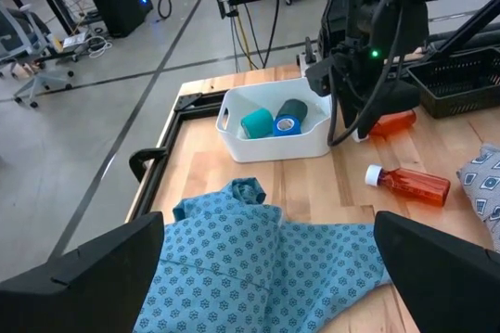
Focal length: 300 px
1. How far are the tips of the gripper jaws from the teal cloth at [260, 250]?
~24.4 cm
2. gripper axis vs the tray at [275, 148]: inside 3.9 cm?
no
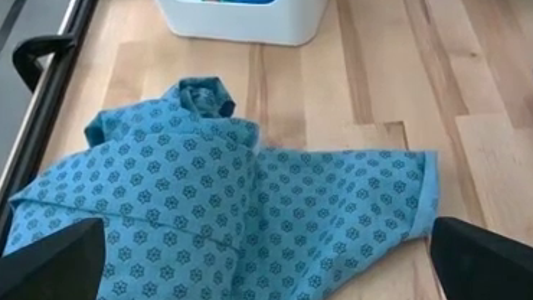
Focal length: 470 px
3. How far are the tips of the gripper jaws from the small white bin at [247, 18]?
~40.9 cm
